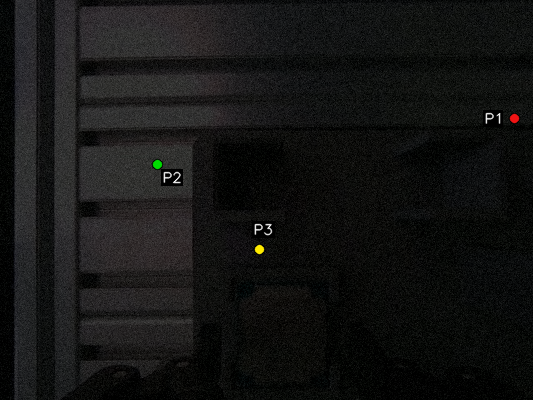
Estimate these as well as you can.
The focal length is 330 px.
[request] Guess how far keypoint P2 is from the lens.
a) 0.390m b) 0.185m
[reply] b)
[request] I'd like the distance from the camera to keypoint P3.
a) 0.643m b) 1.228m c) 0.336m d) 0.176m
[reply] d)
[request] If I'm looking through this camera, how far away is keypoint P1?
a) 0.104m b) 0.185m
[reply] b)
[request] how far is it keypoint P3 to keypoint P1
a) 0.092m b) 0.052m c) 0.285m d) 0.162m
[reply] d)
